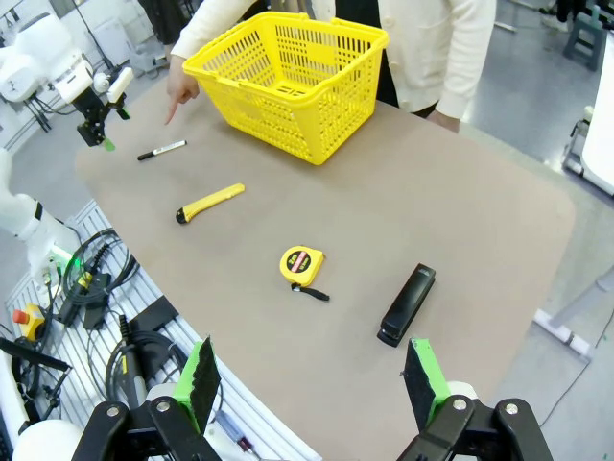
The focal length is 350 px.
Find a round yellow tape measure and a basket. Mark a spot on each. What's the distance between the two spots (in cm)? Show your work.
Round yellow tape measure: pixel (301, 261), depth ≈ 53.0 cm
Basket: pixel (291, 79), depth ≈ 79.1 cm
Offset across the image ≈ 42.6 cm
Depth offset = 79.1 − 53.0 = 26.1 cm
Distance = √(offset across the image² + depth offset²) = √(42.6² + 26.1²) = 50.0 cm
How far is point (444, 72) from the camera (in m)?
0.711
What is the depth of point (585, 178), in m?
1.519
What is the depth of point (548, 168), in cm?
159.8
